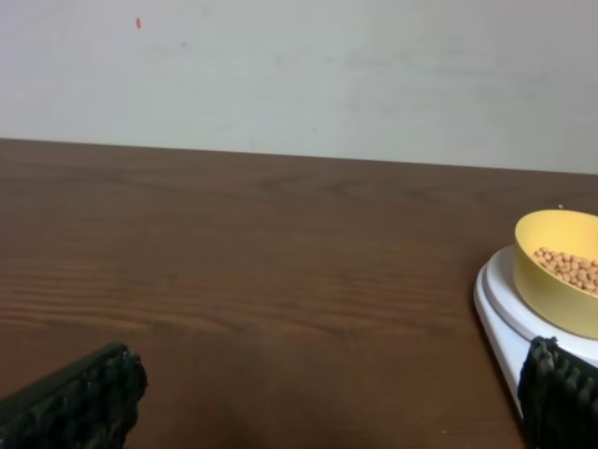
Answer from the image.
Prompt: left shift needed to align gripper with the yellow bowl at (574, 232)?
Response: no

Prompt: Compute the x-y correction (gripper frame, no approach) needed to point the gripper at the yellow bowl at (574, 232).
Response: 20.9 centimetres right; 8.8 centimetres down

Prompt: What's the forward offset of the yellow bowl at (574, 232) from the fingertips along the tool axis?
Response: 24.1 centimetres

